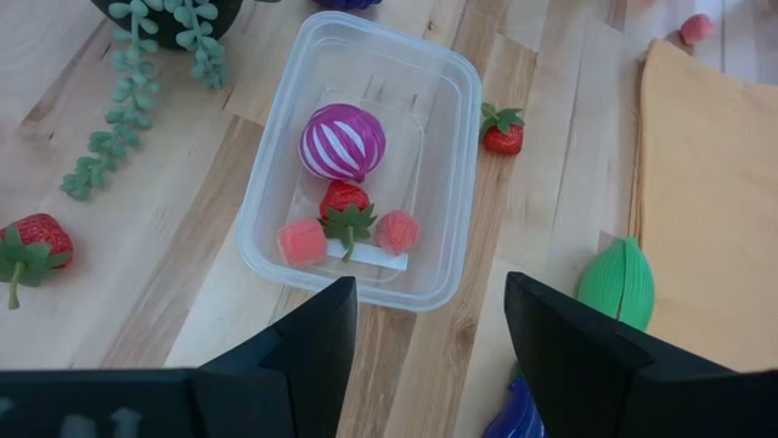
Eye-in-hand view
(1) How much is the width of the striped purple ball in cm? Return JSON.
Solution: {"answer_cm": 4.7}
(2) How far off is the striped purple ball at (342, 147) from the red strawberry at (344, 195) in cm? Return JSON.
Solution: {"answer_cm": 2.9}
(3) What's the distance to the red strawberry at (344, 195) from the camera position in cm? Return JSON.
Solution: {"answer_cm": 23.8}
